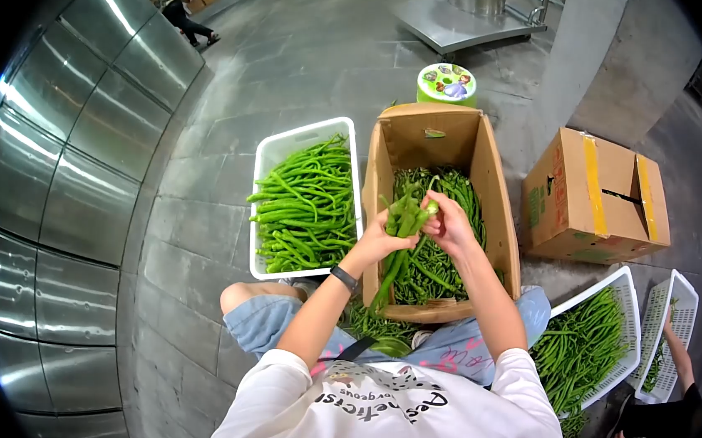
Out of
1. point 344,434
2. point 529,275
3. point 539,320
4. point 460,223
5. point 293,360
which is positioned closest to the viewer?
point 344,434

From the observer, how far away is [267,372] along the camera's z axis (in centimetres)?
30.4

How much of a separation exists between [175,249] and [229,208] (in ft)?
1.64

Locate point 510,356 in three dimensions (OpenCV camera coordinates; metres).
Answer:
(0.249, 0.213, 0.300)

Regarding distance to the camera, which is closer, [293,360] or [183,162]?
[293,360]

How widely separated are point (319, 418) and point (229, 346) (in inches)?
42.86

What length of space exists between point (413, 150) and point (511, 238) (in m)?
0.48

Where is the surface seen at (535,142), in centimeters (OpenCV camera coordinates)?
(79.4, -34.3, 86.1)

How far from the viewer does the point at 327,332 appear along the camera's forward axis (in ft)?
1.30

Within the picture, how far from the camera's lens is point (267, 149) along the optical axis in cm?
95.1

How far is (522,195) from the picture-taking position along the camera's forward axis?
0.84 metres

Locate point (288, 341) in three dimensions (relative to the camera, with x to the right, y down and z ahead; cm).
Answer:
(-10.3, 19.5, 36.9)

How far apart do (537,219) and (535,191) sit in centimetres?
10.5

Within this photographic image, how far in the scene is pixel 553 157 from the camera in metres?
0.57

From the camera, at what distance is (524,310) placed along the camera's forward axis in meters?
0.44

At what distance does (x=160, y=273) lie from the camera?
127.6 centimetres

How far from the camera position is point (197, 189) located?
4.472ft

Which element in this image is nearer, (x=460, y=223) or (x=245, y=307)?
(x=460, y=223)

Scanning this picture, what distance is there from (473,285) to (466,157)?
623mm

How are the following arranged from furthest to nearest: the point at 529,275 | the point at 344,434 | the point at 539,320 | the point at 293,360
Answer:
the point at 529,275
the point at 539,320
the point at 293,360
the point at 344,434

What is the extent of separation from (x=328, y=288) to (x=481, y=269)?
25.0cm

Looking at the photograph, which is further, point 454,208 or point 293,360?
point 454,208

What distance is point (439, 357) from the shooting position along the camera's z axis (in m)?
0.49
